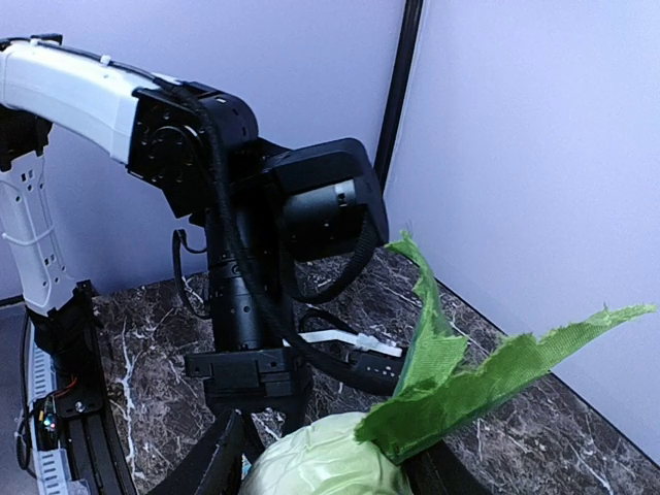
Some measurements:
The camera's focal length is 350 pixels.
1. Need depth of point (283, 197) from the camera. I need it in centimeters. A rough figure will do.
21 centimeters
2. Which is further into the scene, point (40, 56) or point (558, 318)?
point (558, 318)
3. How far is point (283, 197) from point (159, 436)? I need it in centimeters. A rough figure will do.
38 centimeters
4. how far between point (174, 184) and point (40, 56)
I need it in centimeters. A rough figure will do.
17 centimeters
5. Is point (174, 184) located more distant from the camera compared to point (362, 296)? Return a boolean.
false
